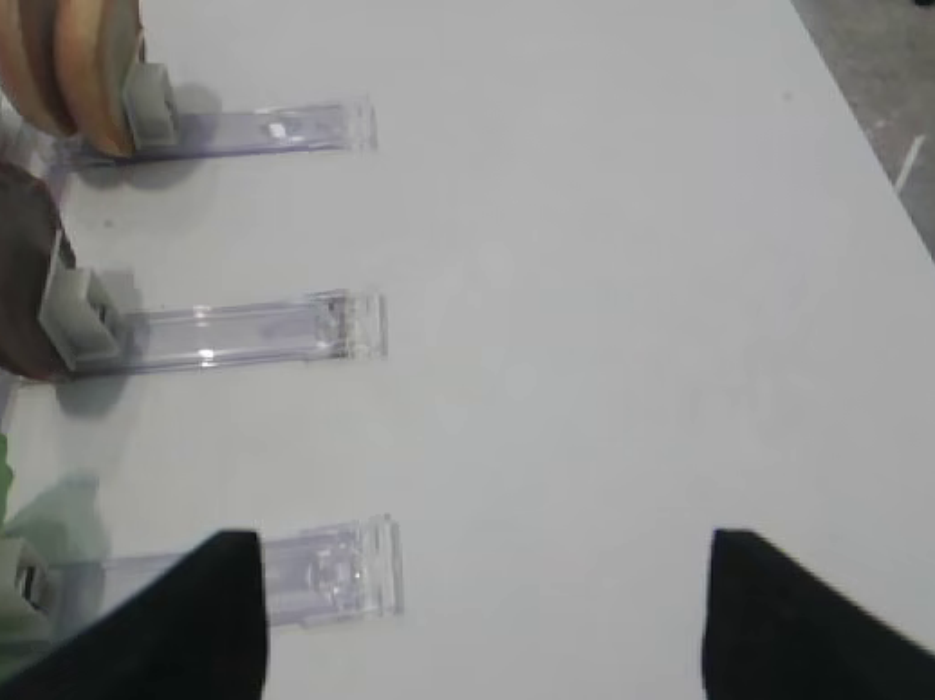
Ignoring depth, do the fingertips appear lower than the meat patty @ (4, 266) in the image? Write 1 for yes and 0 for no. 1
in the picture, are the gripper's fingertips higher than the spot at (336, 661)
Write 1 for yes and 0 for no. 1
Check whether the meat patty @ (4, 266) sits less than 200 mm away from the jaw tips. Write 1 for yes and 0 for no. 0
